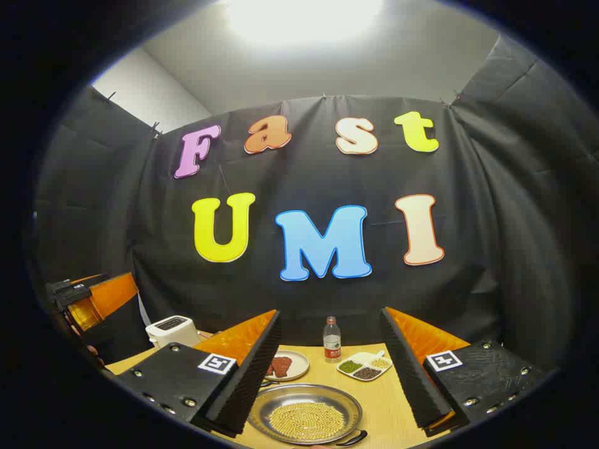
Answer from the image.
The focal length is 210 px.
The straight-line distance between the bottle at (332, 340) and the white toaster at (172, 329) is 55.8 cm.
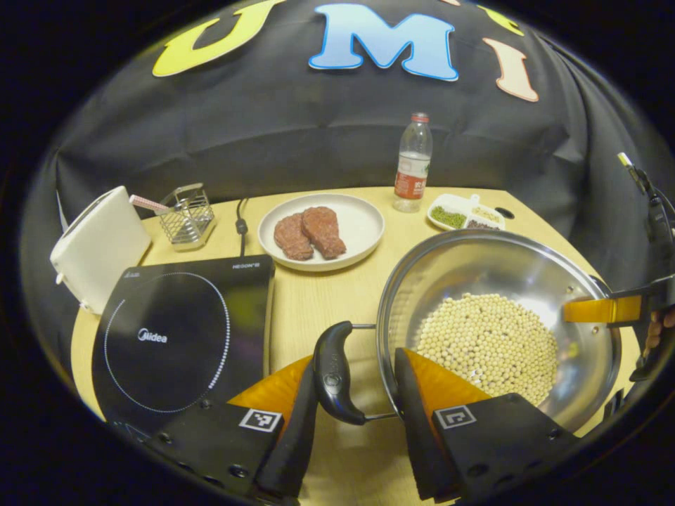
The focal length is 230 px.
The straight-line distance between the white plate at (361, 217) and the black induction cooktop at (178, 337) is 37.1 cm.
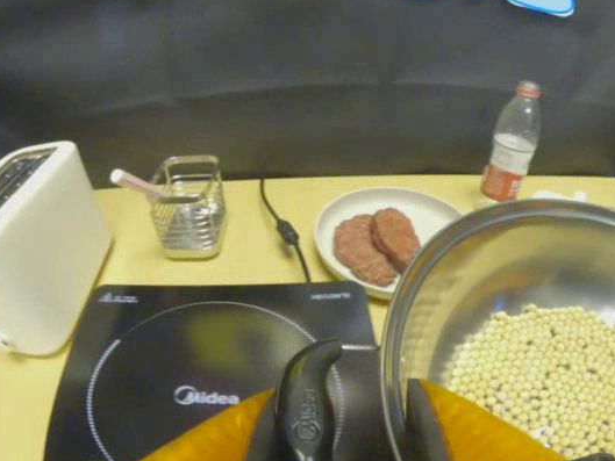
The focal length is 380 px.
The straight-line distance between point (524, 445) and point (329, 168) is 59.5 cm.
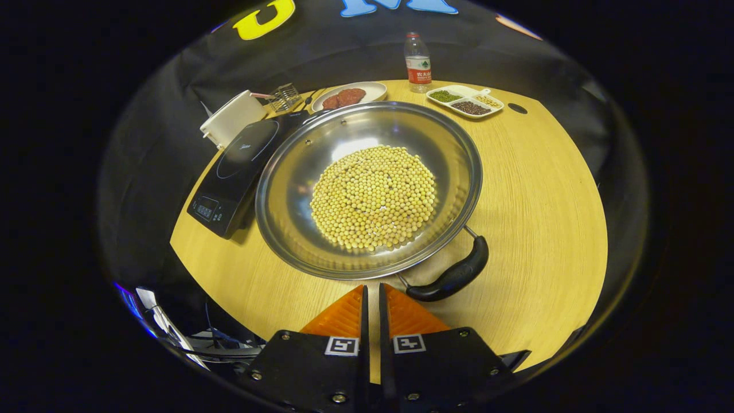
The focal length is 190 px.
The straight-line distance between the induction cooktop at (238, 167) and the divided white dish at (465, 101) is 51.6 cm.
